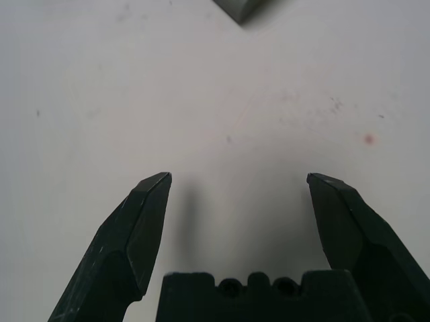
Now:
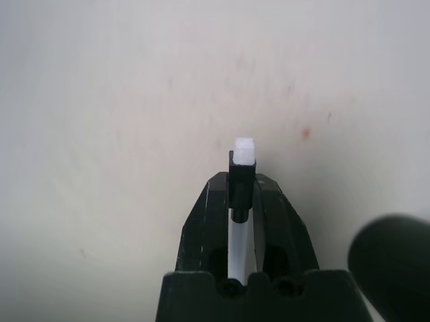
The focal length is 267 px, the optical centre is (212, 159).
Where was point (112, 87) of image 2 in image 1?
[174, 165]
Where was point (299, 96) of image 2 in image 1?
[348, 110]
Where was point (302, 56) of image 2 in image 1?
[336, 75]
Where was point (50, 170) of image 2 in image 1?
hidden
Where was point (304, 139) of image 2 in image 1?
[369, 148]
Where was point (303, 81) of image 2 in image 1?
[346, 96]
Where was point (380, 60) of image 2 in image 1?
[400, 56]
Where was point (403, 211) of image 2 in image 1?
out of view
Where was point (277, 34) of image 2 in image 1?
[307, 64]
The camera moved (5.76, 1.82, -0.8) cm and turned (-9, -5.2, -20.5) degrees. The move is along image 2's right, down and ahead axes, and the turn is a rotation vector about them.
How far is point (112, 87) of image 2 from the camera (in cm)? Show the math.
In image 1: (174, 165)
Lens distortion: small
Without the rotation = (174, 165) rotated by (9, 5.2, 20.5) degrees = (205, 114)
Parallax in x = 205 − 112 = 93 px
Pixels from centre = 205 − 212 = -7 px
Depth = (focal length × move right − pixels from centre × move ahead) ÷ parallax = (267 × 5.76 − (-7) × (-0.8)) ÷ 93 = (1537.92 − 5.6) ÷ 93 = 1532.32 ÷ 93 = 16.5 cm
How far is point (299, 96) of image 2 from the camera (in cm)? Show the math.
In image 1: (348, 110)
Lens distortion: small
Without the rotation = (348, 110) rotated by (9, 5.2, 20.5) degrees = (401, 123)
Parallax in x = 401 − 299 = 102 px
Pixels from centre = 401 − 212 = 189 px
Depth = (focal length × move right − pixels from centre × move ahead) ÷ parallax = (267 × 5.76 − 189 × (-0.8)) ÷ 102 = (1537.92 − (-151.2)) ÷ 102 = 1689.12 ÷ 102 = 16.6 cm
